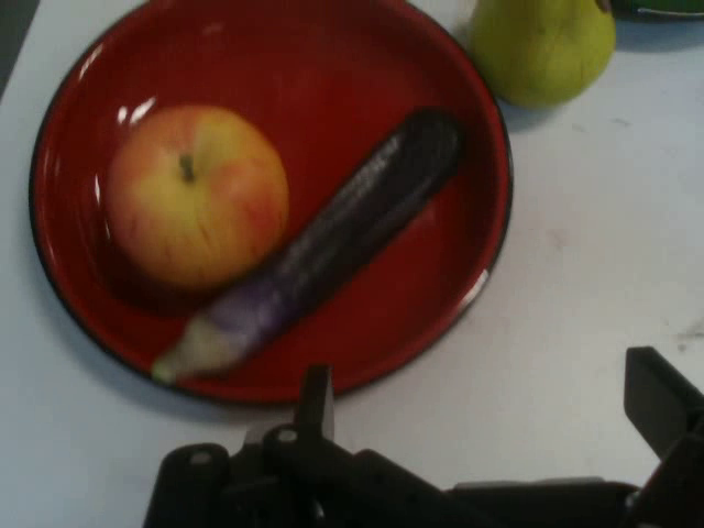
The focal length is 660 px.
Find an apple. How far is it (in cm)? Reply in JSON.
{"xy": [198, 211], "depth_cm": 28.6}
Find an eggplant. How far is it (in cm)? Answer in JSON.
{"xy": [325, 248], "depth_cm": 32.4}
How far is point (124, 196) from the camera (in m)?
0.29
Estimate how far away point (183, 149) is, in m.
0.29
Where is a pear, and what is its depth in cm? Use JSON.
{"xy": [542, 46], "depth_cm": 33.8}
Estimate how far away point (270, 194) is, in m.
0.30
